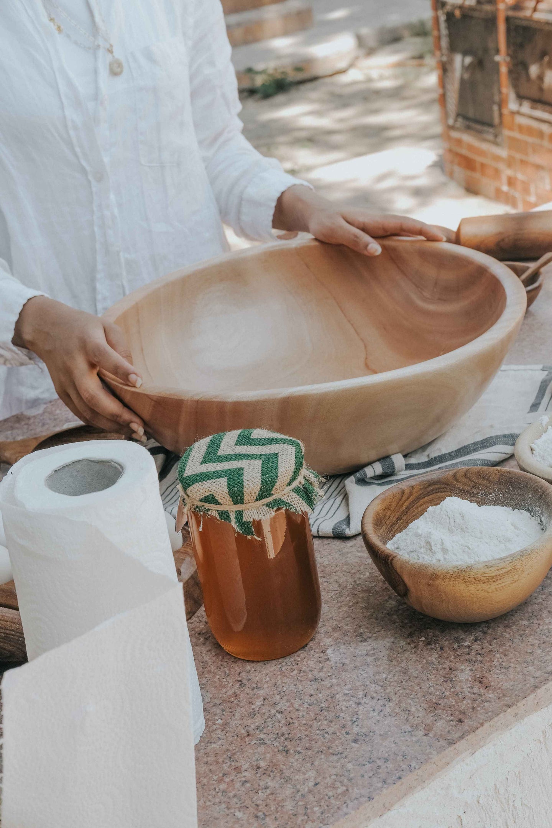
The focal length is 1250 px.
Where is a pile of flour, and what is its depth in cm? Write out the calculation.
Pixel: (465, 532)
Opposite edges: (387, 544), (539, 526)
Size in the image = √((539 - 387)² + (544 - 526)²) = 153 px
Physical size ≈ 11.4 cm
Distance from the camera = focal length × physical size / size in the image = 1250 × 11.4 / 153 = 93.1 cm
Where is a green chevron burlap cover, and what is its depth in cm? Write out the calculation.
Pixel: (247, 478)
Opposite edges: (178, 476), (320, 479)
Size in the image = √((320 - 178)² + (479 - 476)²) = 142 px
Physical size ≈ 9.9 cm
Distance from the camera = focal length × physical size / size in the image = 1250 × 9.9 / 142 = 87.1 cm
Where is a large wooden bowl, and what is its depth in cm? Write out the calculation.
Pixel: (321, 345)
Opposite edges: (112, 381), (516, 329)
Size in the image = √((516 - 112)² + (381 - 329)²) = 407 px
Physical size ≈ 43.1 cm
Distance from the camera = focal length × physical size / size in the image = 1250 × 43.1 / 407 = 132.4 cm
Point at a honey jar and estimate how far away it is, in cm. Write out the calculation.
Pixel: (253, 540)
Opposite edges: (238, 431), (271, 657)
Size in the image = √((271 - 238)² + (657 - 431)²) = 228 px
Physical size ≈ 16.3 cm
Distance from the camera = focal length × physical size / size in the image = 1250 × 16.3 / 228 = 89.4 cm
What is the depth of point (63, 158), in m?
1.504
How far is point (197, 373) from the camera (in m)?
1.335
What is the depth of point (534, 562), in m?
0.878
